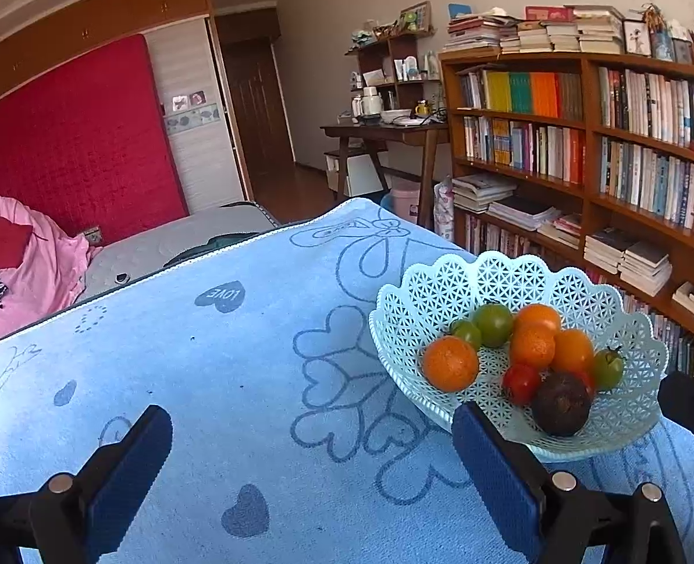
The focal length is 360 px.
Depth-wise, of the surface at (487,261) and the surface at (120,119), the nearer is the surface at (487,261).
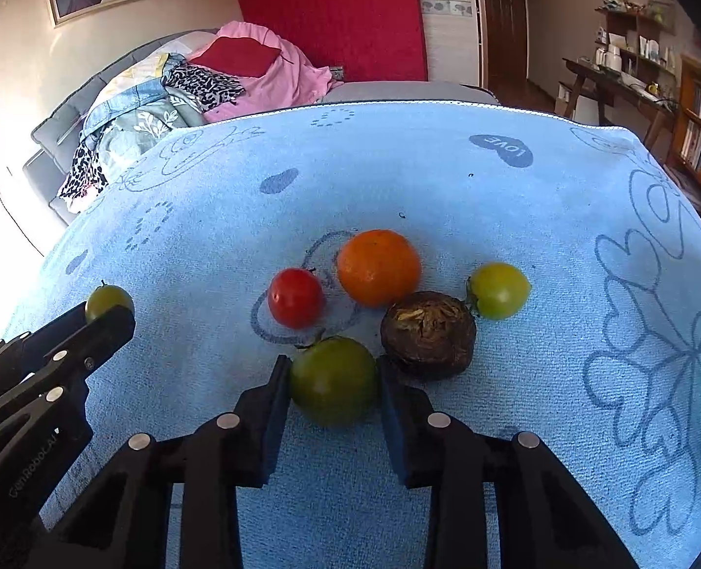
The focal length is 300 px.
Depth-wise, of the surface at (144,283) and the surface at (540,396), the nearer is the surface at (540,396).
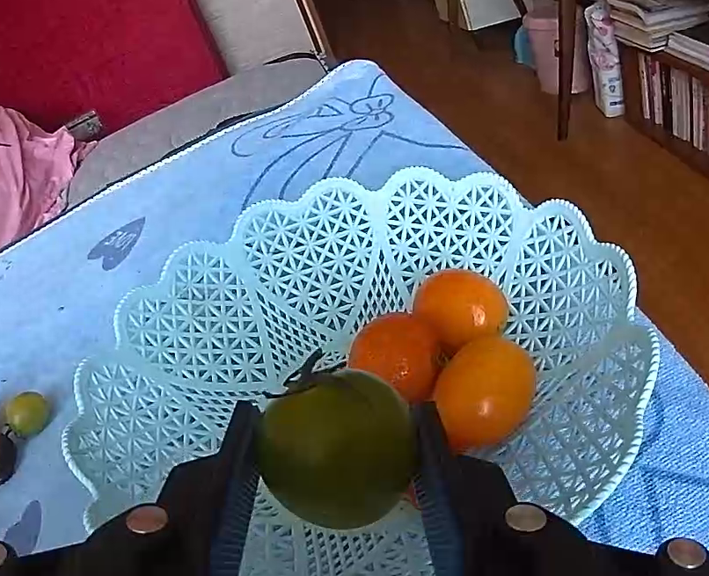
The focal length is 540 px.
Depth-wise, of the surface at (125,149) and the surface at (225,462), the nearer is the surface at (225,462).
